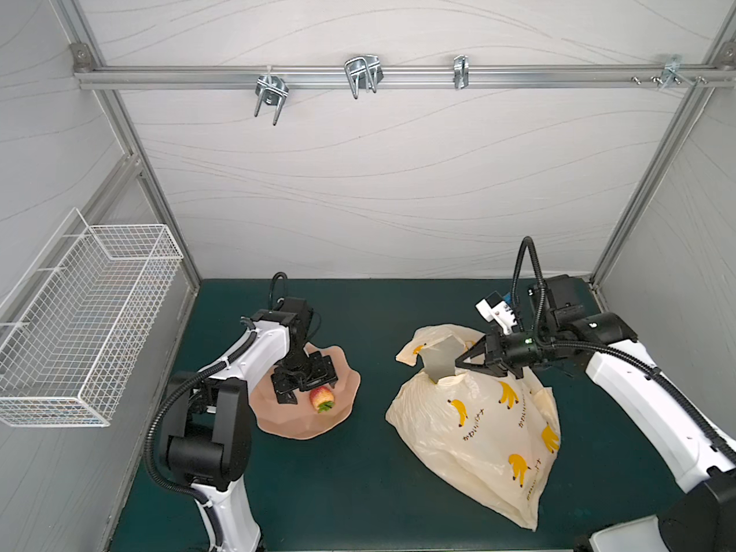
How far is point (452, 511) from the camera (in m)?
0.81
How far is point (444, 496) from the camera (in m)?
0.81
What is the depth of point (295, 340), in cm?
72.6
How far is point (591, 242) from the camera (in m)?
1.18
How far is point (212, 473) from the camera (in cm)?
50.2
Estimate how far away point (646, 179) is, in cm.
102.1
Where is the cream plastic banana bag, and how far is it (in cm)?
(496, 440), 78.7 cm
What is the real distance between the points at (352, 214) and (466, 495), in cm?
72.0
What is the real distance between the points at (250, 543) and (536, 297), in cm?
57.8
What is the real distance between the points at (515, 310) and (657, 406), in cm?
28.3
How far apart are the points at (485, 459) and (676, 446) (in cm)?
33.8
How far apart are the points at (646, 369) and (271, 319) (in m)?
0.55
